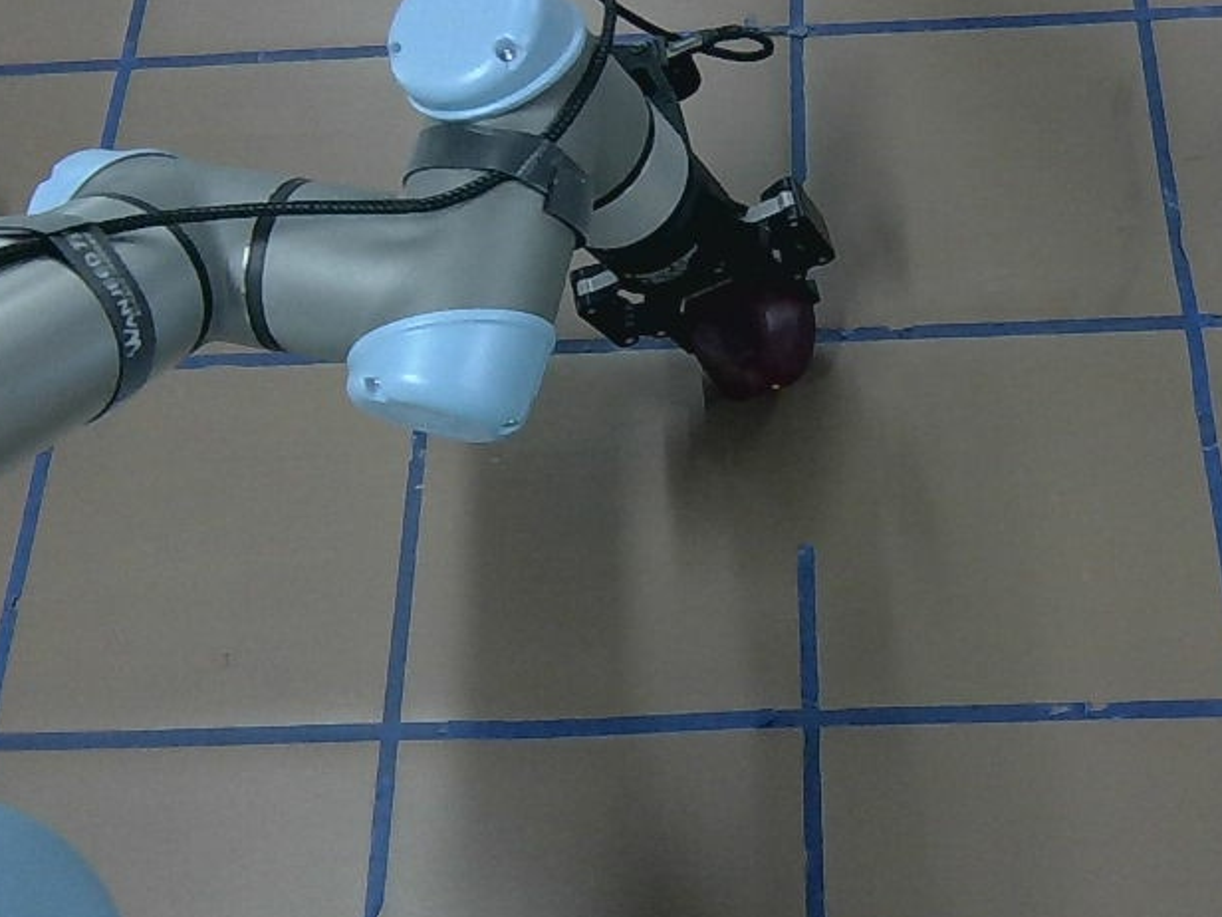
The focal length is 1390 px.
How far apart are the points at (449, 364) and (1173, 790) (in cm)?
47.2
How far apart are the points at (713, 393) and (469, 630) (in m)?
0.204
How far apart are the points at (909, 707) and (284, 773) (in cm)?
35.7
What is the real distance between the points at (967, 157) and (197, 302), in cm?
54.1
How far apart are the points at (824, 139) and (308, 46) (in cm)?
38.1
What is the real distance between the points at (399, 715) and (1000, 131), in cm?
53.5
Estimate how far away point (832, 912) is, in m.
0.739
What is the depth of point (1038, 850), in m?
0.748
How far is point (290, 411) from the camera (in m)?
0.880
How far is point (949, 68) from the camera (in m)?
0.959
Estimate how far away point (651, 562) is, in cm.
82.8
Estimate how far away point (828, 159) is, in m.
0.941
